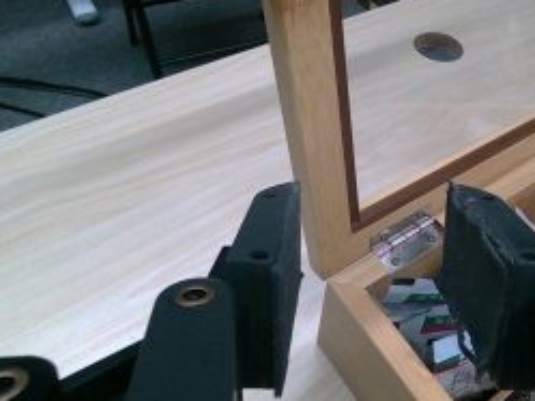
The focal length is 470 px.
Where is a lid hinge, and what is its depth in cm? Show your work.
Position in the image: (407, 239)
Edges: (396, 225), (416, 255)
Apparent size = √((416 − 396)² + (255 − 225)²) = 36 px
Real size ≈ 1.7 cm
Depth = focal length × real size ÷ apparent size = 470 × 1.7 ÷ 36 = 22.2 cm
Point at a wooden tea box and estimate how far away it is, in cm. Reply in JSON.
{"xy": [447, 86], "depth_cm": 21.7}
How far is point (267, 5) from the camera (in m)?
0.145
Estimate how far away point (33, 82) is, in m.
1.279
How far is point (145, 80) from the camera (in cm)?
132.6
